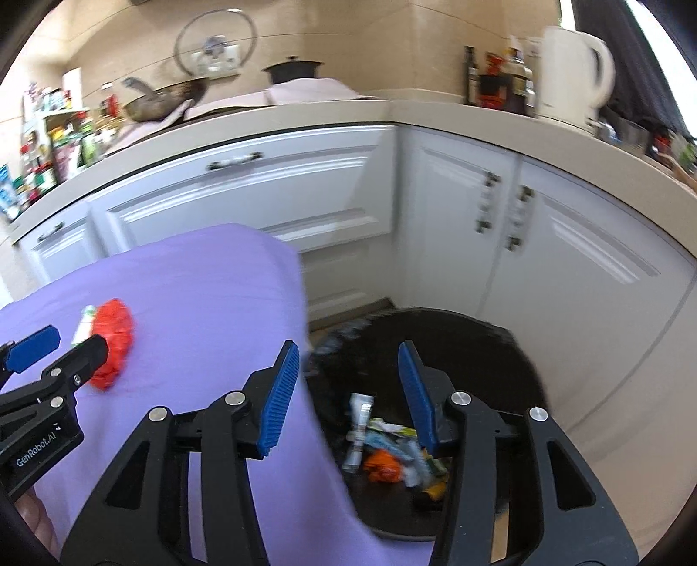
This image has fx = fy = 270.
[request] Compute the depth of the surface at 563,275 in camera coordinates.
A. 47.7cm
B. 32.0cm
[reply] B
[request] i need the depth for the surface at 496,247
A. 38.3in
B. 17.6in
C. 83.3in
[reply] B
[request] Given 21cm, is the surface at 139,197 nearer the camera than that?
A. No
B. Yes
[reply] A
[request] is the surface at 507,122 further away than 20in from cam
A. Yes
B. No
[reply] B
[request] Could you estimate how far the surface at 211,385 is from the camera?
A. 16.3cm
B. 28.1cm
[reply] A
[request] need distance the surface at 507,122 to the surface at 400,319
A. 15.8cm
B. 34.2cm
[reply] B
